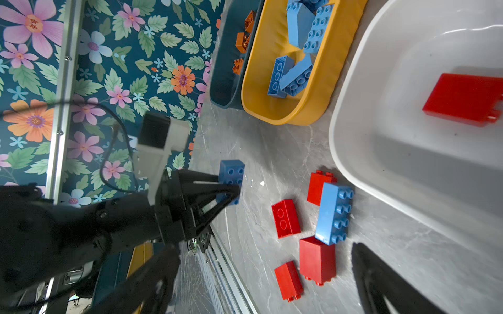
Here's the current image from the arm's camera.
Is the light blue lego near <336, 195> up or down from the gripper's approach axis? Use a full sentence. For pointing at the light blue lego near <336, 195>, the required vertical shift in the gripper's frame is down.
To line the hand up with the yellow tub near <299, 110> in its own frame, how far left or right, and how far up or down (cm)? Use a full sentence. The in-plane displacement from the gripper axis to the yellow tub near <299, 110> amounts to 4.8 cm right and 3.4 cm up.
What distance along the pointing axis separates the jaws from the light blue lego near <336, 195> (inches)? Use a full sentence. Measured along the approach axis, the fingertips are short of the light blue lego near <336, 195> by 3.8 in.
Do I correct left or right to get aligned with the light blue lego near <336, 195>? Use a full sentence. With the gripper as reference, the light blue lego near <336, 195> sits to the right.
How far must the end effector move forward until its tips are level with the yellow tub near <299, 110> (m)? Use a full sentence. The forward distance from the fingertips along the approach axis to the yellow tub near <299, 110> is 0.154 m.
